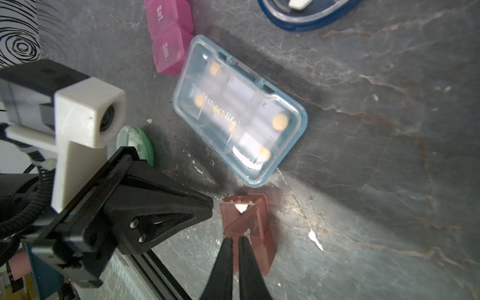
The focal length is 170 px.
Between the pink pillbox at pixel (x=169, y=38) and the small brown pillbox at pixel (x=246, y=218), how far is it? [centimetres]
approx. 16.0 centimetres
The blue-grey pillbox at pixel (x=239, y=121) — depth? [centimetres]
approx. 14.3 centimetres
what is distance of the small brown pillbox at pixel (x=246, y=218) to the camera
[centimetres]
approx. 13.5 centimetres
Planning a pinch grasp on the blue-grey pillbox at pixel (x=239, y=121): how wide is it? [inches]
approx. 2.7 inches
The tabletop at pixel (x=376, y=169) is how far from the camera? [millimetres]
approx. 105 millimetres
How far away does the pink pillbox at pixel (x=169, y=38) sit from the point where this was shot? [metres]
approx. 0.151 metres
